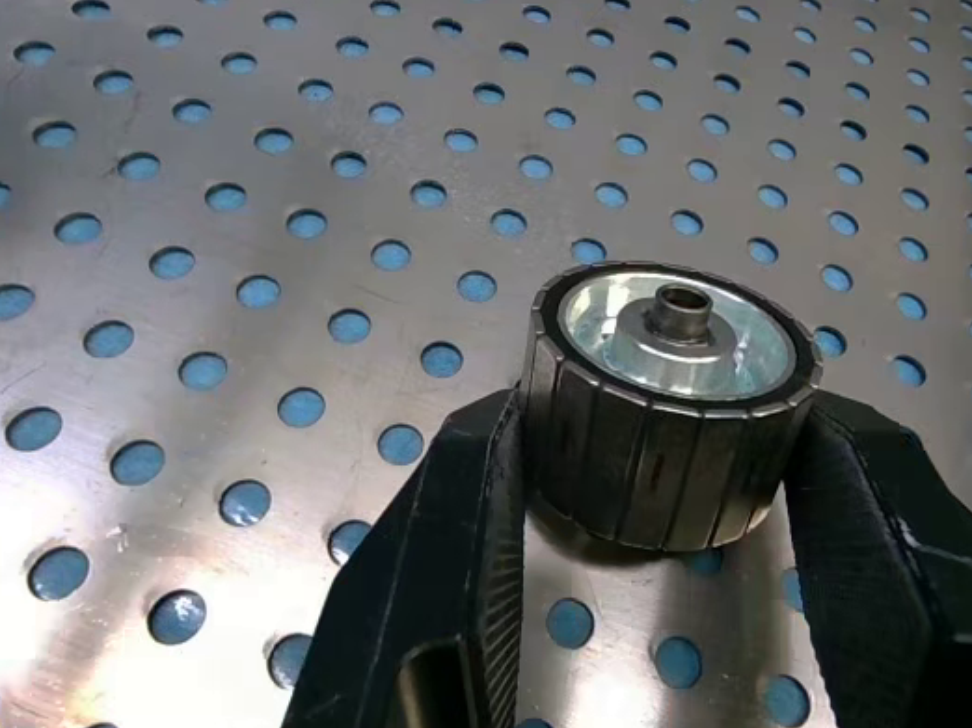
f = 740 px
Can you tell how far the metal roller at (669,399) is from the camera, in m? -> Measured from the camera, the metal roller at (669,399) is 0.084 meters away.
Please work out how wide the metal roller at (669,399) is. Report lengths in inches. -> The metal roller at (669,399) is roughly 1.4 inches across.
